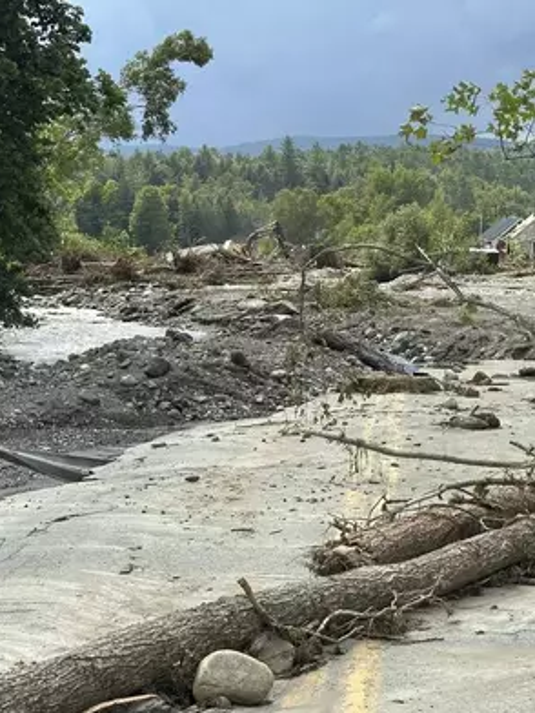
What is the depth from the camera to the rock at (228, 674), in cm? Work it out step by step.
Opposite edges: (193, 678), (275, 678)
True span across the line of sight ≈ 33.5 cm
Apparent span = 275 - 193 = 82 px
Focal length ≈ 1150 px
Distance = focal length × true span / apparent span = 1150 × 33.5 / 82 = 469.8 cm
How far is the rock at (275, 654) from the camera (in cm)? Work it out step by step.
Opposite edges: (256, 637), (293, 667)
True span across the line of sight ≈ 21.6 cm
Apparent span = √((293 - 256)² + (667 - 637)²) = 48 px
Distance = focal length × true span / apparent span = 1150 × 21.6 / 48 = 517.5 cm
